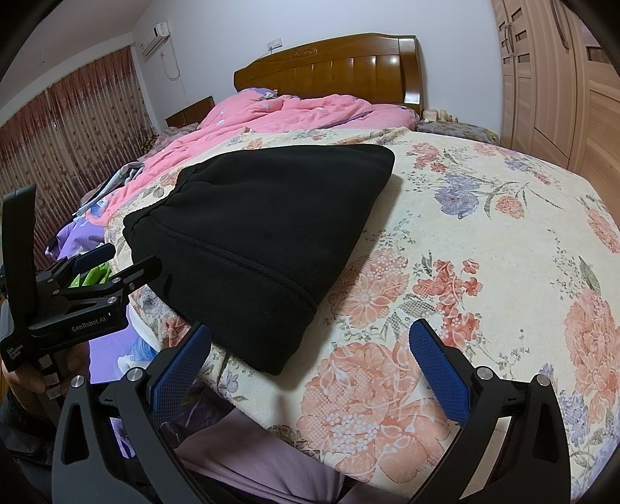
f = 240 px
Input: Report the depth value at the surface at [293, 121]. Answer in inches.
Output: 40.5 inches
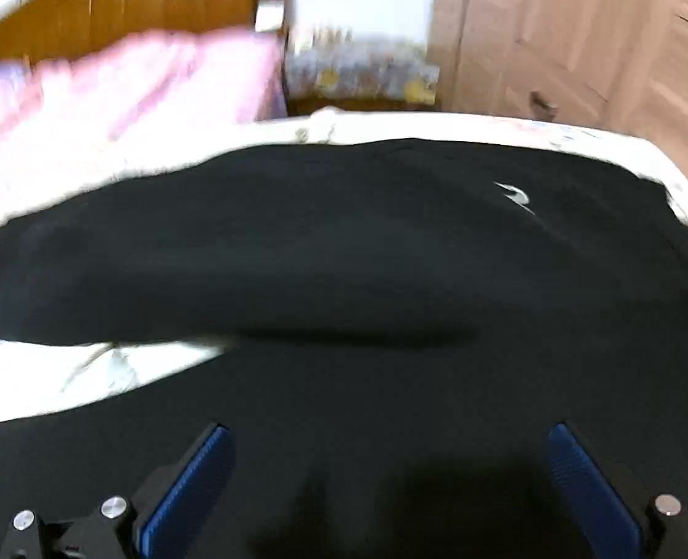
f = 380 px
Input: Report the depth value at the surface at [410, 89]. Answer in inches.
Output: 51.1 inches
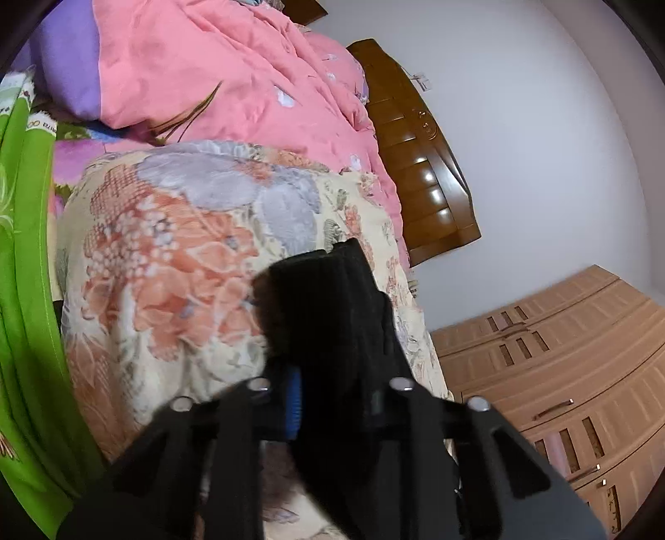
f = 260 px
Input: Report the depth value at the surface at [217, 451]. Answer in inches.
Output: 1.9 inches
